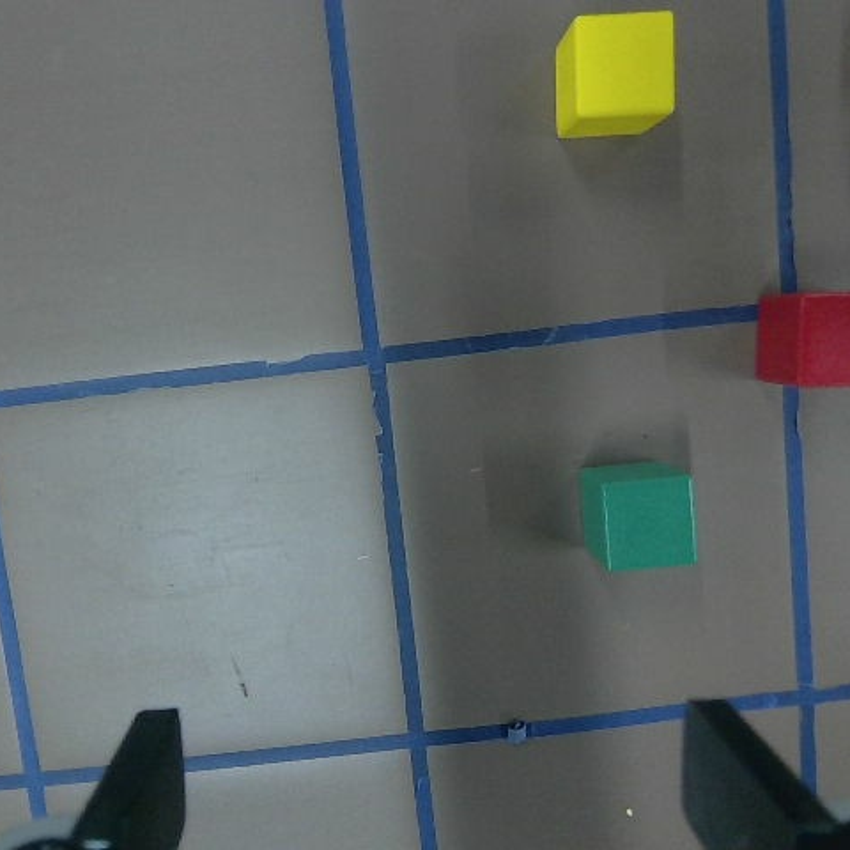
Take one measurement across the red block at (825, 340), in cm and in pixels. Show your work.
Actual span ~ 4.9 cm
Edges: (825, 293), (825, 386)
Apparent span = 386 - 293 = 93 px
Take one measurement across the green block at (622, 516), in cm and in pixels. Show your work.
Actual span ~ 6.0 cm
Edges: (583, 520), (692, 511)
Apparent span = sqrt((692 - 583)**2 + (520 - 511)**2) = 109 px
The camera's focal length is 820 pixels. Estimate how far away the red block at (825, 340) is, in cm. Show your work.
Distance from the camera = focal length * actual span / apparent span = 820 * 4.9 / 93 = 43.2 cm
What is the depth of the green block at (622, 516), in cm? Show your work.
Distance from the camera = focal length * actual span / apparent span = 820 * 6.0 / 109 = 45.1 cm
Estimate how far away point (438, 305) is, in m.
0.475
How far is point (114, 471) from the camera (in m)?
0.488
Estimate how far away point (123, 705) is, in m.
0.507
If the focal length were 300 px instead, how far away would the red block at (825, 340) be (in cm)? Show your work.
Distance from the camera = focal length * actual span / apparent span = 300 * 4.9 / 93 = 15.8 cm
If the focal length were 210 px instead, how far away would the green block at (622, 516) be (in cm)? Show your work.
Distance from the camera = focal length * actual span / apparent span = 210 * 6.0 / 109 = 11.6 cm
